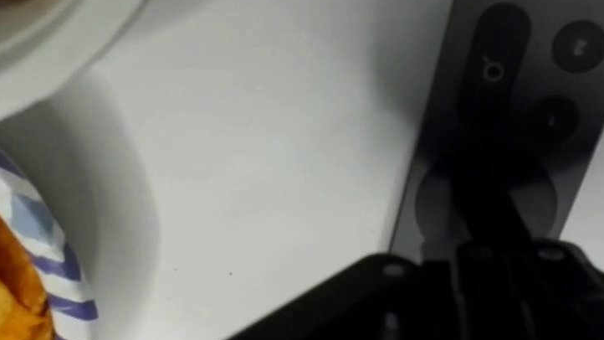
Question: Straight-line distance, the surface at (8, 186) to the table at (268, 216), in mm? Digits only.
Answer: 70

Question: Taking depth into account, what's the distance between the surface at (104, 182) and the surface at (189, 173), in mm? Digits only.
Answer: 28

Question: What's the distance from my viewpoint to the surface at (591, 34), in mm? Digits only.
Answer: 144

Question: What depth would a depth sensor at the camera report for the table at (268, 216), in mm? Digits only.
Answer: 190

Question: The surface at (8, 186) and the surface at (232, 303): which one is nearer to the camera?
Answer: surface at (8, 186)

Question: which one closer to camera, the surface at (372, 7) or the surface at (104, 182)?
Answer: surface at (372, 7)

Question: What's the length of the vector from the surface at (180, 326) to the surface at (232, 303), in mm? Digits only.
Answer: 22

Question: Is it the case that the surface at (189, 173) lies farther from the camera than the surface at (180, 326)? Answer yes or no.
Answer: No.

